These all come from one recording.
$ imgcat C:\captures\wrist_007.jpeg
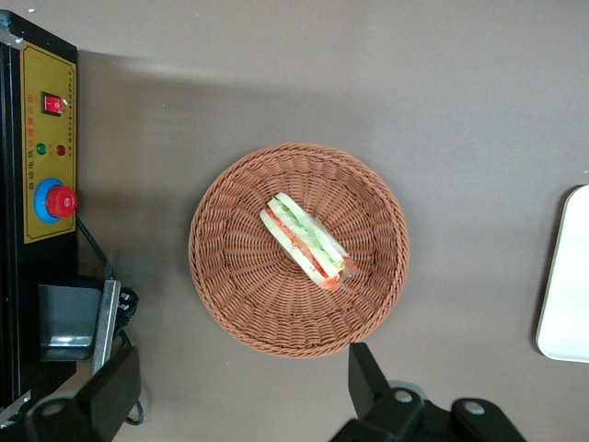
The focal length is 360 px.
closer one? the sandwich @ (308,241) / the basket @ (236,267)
The sandwich
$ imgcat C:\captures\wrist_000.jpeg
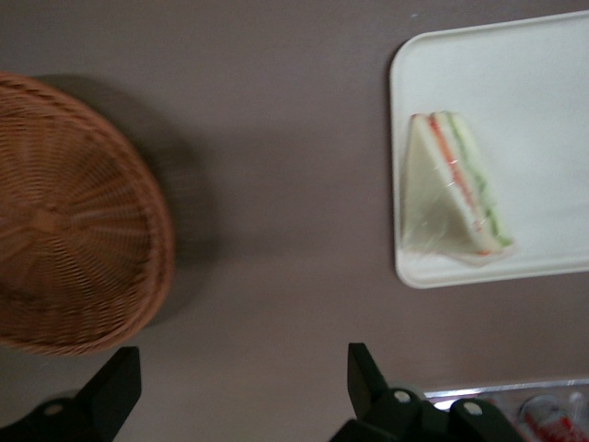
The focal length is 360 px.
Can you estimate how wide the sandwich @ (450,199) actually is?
8.8 cm
